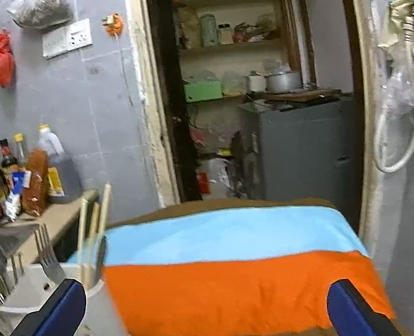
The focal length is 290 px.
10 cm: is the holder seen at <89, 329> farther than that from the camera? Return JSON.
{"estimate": true}
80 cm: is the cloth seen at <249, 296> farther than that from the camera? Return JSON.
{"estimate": false}
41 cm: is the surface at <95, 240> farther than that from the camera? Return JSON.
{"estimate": false}
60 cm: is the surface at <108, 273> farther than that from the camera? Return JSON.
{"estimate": false}
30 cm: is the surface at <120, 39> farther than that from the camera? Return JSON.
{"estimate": true}
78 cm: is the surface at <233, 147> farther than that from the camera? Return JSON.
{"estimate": true}
